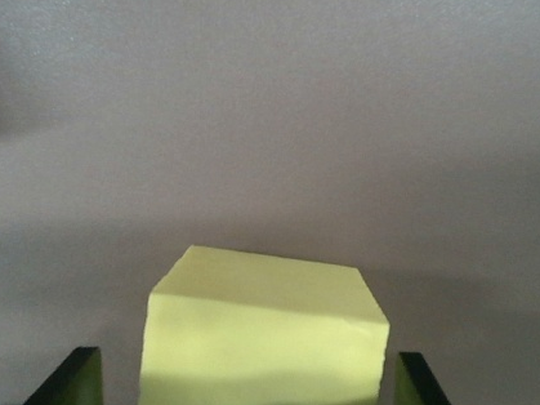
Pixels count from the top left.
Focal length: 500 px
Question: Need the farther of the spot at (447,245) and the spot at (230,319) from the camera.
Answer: The spot at (447,245)

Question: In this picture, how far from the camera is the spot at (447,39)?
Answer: 16.7 cm

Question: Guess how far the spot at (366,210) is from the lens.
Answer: 18.0 cm

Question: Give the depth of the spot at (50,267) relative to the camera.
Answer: 18.8 cm

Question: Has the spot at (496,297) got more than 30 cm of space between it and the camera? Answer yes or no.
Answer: No

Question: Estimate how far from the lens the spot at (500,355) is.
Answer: 19.0 cm

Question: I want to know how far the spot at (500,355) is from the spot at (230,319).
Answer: 12.3 cm

